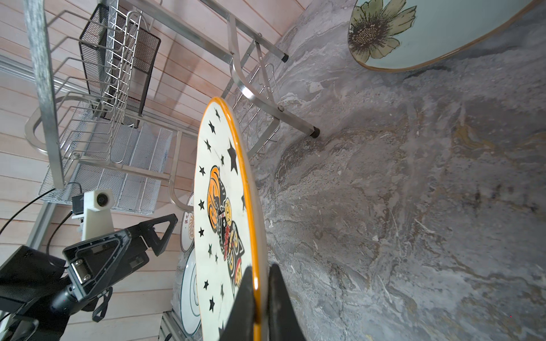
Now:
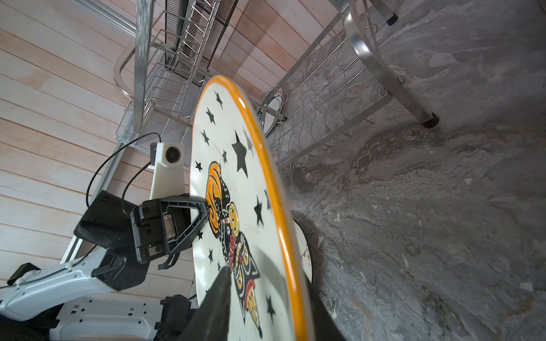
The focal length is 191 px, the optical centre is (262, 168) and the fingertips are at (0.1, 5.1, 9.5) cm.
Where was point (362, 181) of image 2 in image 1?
[283, 188]
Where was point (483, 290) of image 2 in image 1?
[357, 250]
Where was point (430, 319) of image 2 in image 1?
[334, 285]
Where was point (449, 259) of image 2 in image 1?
[338, 234]
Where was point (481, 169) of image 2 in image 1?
[344, 162]
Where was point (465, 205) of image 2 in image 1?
[340, 191]
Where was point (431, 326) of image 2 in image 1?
[335, 290]
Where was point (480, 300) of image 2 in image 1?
[356, 258]
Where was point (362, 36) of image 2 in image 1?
[245, 83]
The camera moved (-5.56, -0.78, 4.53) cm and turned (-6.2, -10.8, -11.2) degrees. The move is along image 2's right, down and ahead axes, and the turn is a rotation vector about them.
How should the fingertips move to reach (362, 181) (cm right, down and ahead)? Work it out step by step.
Match in image 1: (283, 188)
Lens distortion: small
Corrected for the turn = (283, 188) rotated by (6.2, 10.8, 11.2) degrees = (318, 175)
Parallax in x = 318 − 362 = -44 px
Pixels from centre = 318 − 262 = 56 px
Depth = (focal length × move right − pixels from centre × move ahead) / parallax = (191 × (-5.56) − 56 × 4.53) / (-44) = (-1061.96 − 253.68) / (-44) = -1315.64 / (-44) = 29.9 cm
Right of the camera = (x − centre x) × depth / focal length = (362 − 262) × 29.9 / 191 = 15.7 cm
Down from the camera = (y − centre y) × depth / focal length = (181 − 168) × 29.9 / 191 = 2.0 cm
Offset = (right, down, depth) − fingertips = (15.7, 2.0, 29.9) − (0.1, 5.1, 9.5) = (15.6, -3.1, 20.4) cm
Would closing now pinch that exact spot? no
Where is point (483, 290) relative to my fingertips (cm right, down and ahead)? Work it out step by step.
Match in image 1: (357, 250)
Lens distortion: small
Corrected for the turn = (357, 250) rotated by (6.2, 10.8, 11.2) degrees = (383, 255)
Parallax in x = 383 − 483 = -100 px
Pixels from centre = 383 − 262 = 121 px
Depth = (focal length × move right − pixels from centre × move ahead) / parallax = (191 × (-5.56) − 121 × 4.53) / (-100) = (-1061.96 − 548.13) / (-100) = -1610.09 / (-100) = 16.1 cm
Right of the camera ≈ 18.7 cm
Down from the camera ≈ 9.6 cm
Offset = (right, down, depth) − fingertips = (18.7, 9.6, 16.1) − (0.1, 5.1, 9.5) = (18.6, 4.5, 6.6) cm
Would closing now pinch that exact spot? no
